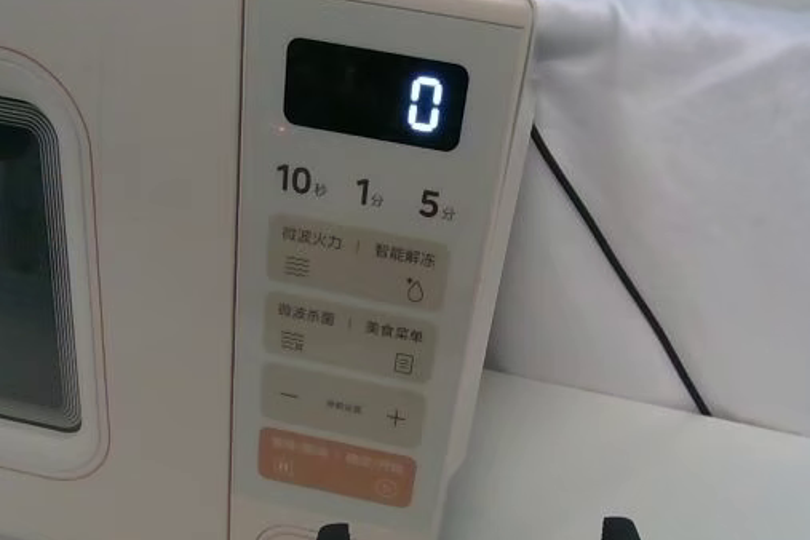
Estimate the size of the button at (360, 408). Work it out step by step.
Real size: about 5.9 cm
Edge pixels: (262, 388), (422, 422)
Apparent size = sqrt((422 - 262)^2 + (422 - 388)^2) = 164 px
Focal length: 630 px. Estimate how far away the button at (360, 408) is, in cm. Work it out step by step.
Depth = focal length * real size / apparent size = 630 * 5.9 / 164 = 22.7 cm
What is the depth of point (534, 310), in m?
0.472
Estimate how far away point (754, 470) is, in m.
0.430
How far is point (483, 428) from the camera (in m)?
0.433
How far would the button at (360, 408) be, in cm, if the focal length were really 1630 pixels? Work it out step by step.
Depth = focal length * real size / apparent size = 1630 * 5.9 / 164 = 58.6 cm
